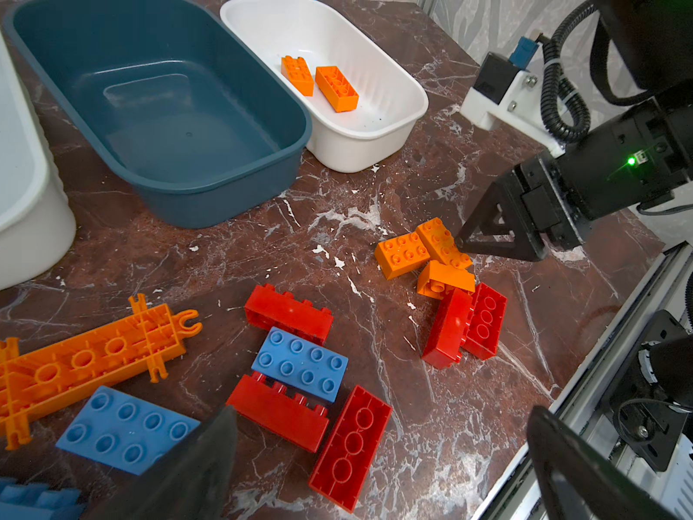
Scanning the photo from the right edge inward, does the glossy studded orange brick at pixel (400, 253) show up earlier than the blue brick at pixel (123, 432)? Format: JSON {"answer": "yes"}
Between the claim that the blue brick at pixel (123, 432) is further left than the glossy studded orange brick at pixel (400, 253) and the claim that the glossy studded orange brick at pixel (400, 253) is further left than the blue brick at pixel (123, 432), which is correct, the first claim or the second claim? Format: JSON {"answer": "the first claim"}
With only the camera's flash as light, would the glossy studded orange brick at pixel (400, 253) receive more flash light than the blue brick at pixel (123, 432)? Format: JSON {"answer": "no"}
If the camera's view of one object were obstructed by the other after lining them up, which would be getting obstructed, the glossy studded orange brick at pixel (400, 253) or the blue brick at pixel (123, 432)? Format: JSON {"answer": "the glossy studded orange brick"}
